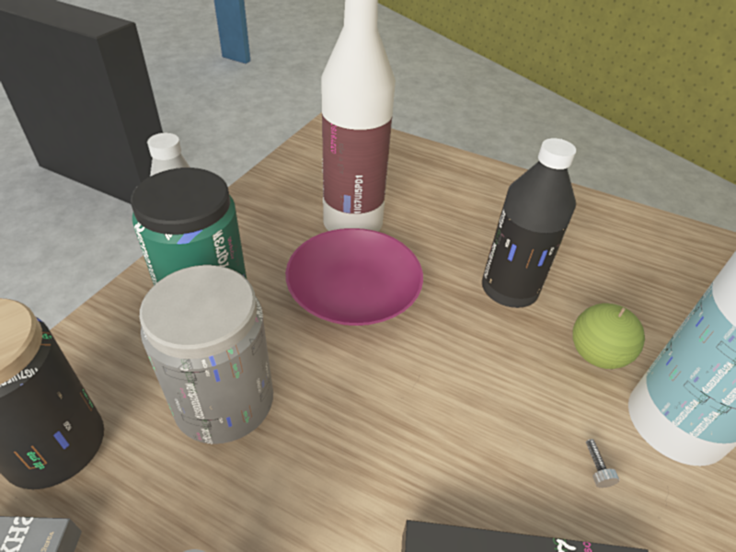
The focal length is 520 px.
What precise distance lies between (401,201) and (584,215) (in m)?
0.25

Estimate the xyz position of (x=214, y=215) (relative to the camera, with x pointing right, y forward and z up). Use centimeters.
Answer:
(-12.8, 43.8, 5.0)

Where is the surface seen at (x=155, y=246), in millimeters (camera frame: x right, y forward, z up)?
(-177, 437, 25)

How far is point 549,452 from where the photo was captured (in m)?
0.46

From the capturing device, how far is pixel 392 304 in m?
0.56

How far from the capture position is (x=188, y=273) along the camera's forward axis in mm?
402

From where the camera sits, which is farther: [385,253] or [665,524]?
[385,253]

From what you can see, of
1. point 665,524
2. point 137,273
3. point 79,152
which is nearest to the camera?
point 665,524

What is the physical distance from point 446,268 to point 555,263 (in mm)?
134

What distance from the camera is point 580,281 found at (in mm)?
612

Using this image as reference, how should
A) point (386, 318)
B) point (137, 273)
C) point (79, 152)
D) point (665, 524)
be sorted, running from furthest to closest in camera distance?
point (79, 152) → point (137, 273) → point (386, 318) → point (665, 524)

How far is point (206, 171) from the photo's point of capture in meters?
0.47

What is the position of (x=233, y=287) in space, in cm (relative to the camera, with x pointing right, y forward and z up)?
(-10.1, 39.5, -0.9)

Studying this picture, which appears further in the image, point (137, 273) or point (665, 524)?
point (137, 273)

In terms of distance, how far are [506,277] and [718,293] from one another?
8.02 inches

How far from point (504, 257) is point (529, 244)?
0.03 metres

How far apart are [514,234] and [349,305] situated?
0.609ft

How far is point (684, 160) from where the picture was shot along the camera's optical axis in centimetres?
233.4

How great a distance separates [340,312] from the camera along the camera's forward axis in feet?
1.82

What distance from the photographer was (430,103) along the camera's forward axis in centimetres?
259.5

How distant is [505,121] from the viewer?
2.50 m

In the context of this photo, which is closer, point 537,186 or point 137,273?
point 537,186

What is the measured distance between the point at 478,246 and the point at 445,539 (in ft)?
1.20
